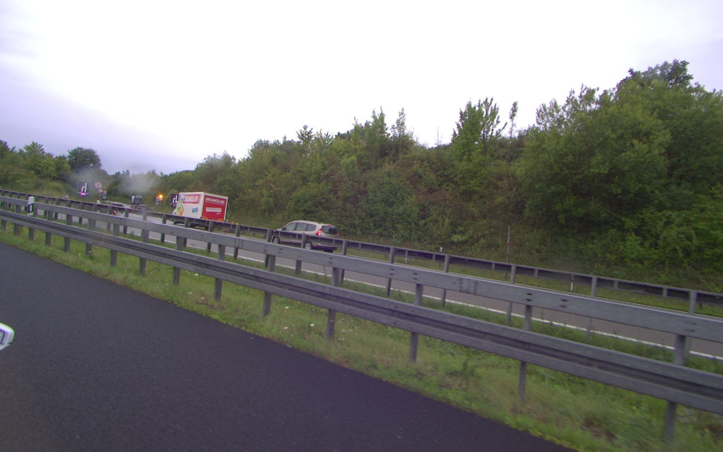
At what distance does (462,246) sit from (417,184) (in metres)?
8.10

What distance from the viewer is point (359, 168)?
121 ft

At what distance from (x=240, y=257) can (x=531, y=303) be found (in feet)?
33.2

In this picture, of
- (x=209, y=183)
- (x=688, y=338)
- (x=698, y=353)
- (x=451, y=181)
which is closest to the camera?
(x=688, y=338)

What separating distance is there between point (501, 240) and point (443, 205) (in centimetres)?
649

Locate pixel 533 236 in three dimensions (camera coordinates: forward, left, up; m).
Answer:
(24.49, -11.24, -0.03)

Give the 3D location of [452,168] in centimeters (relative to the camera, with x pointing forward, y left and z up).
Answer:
(3387, -818, 595)

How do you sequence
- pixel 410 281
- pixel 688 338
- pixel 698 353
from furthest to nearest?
pixel 698 353, pixel 410 281, pixel 688 338

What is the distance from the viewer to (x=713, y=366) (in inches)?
214

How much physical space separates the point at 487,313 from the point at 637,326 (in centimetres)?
404

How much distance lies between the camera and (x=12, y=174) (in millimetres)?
61600

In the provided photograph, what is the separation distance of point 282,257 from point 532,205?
27.0 meters

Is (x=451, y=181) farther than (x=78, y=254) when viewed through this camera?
Yes

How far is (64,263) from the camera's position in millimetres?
8633

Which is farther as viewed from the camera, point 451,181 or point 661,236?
point 451,181

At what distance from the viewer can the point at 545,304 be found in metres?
3.93

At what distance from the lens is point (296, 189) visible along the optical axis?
43529 millimetres

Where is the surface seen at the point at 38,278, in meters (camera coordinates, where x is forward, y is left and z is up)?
(6.63, 5.80, -0.72)

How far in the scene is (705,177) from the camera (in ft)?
76.6

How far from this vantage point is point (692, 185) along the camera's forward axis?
968 inches

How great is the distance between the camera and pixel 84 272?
8.06 m

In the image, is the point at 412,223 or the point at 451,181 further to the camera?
the point at 451,181

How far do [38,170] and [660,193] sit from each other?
8812 centimetres
